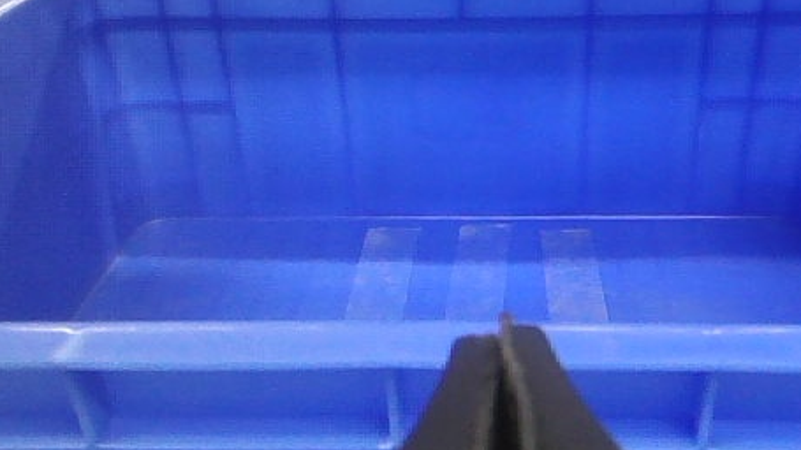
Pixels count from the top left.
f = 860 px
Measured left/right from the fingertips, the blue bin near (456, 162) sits 2cm to the left.
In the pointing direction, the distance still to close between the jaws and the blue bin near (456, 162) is 36cm.
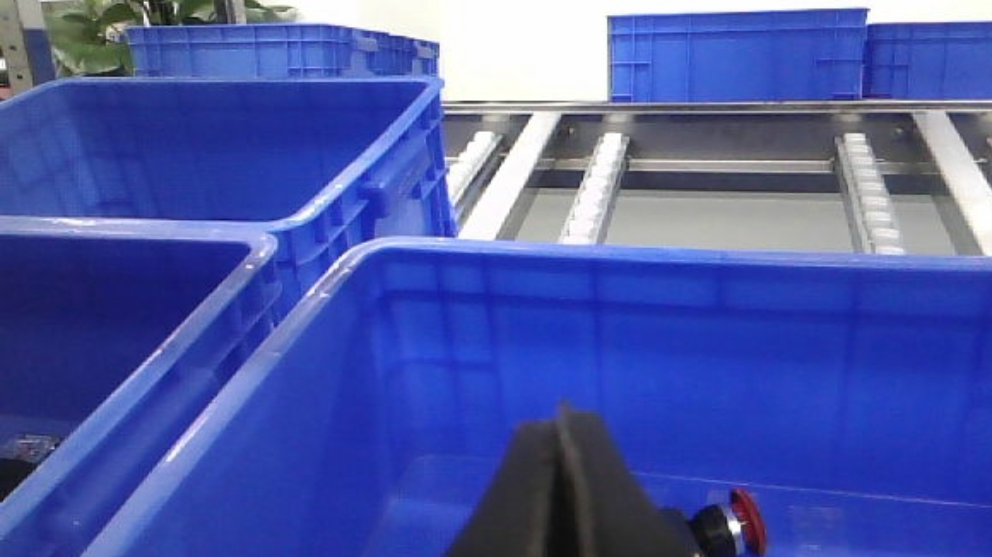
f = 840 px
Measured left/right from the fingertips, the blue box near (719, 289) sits 9cm to the right.
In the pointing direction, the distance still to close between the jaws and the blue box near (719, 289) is 31cm.
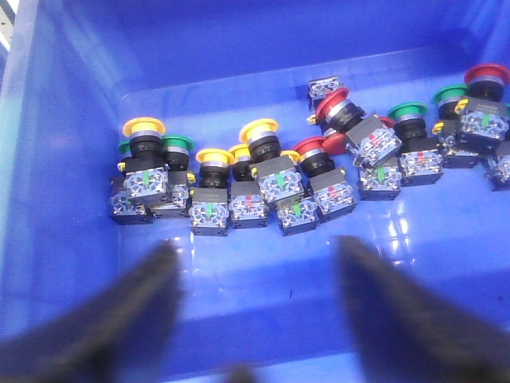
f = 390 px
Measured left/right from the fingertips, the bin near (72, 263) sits 13cm to the left.
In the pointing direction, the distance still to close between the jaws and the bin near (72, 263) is 14cm.
